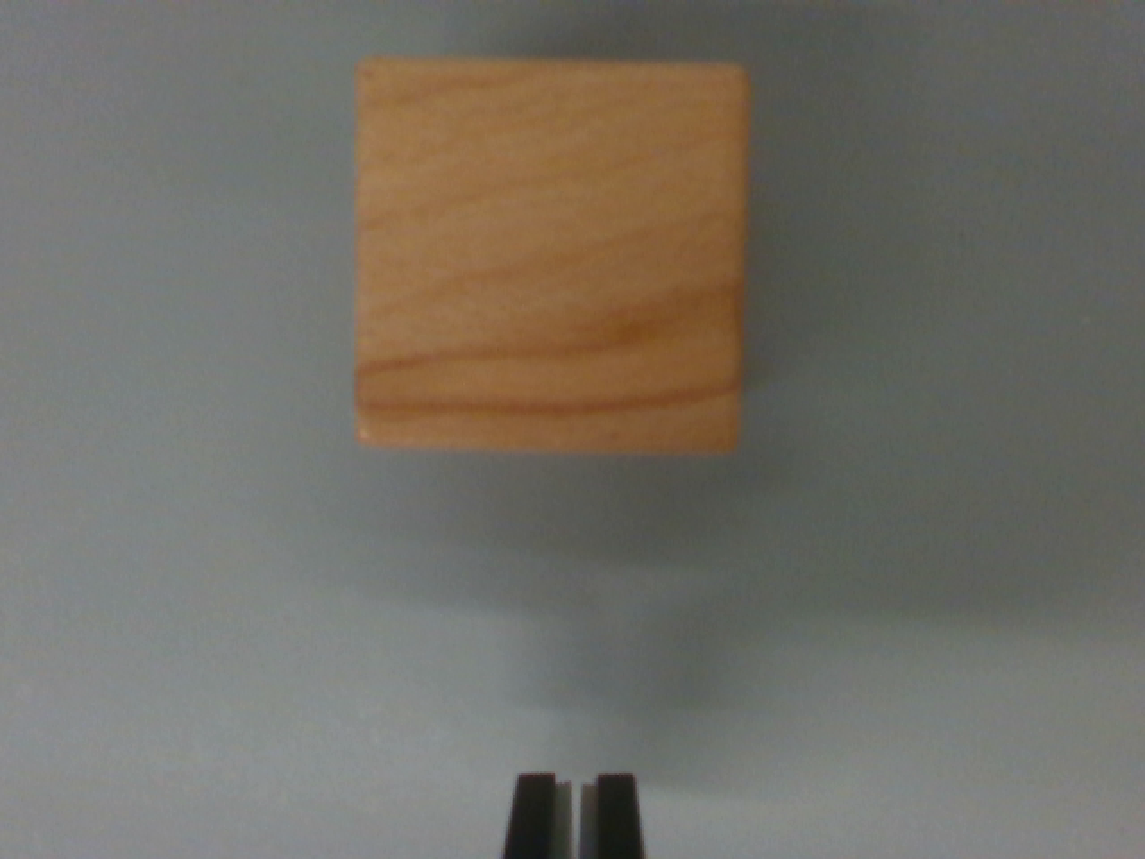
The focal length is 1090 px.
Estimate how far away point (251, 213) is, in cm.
16.3
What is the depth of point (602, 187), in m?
0.121
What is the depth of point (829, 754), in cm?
17.2
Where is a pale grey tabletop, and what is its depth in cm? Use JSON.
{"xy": [179, 627], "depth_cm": 16.9}
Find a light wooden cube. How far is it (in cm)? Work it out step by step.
Location: (550, 255)
Edge pixels: (355, 253), (745, 259)
Apparent size = sqrt((745 - 355)**2 + (259 - 253)**2) = 390 px
Actual size ~ 4.3 cm
Distance from the camera = focal length * actual size / apparent size = 1090 * 4.3 / 390 = 12.0 cm
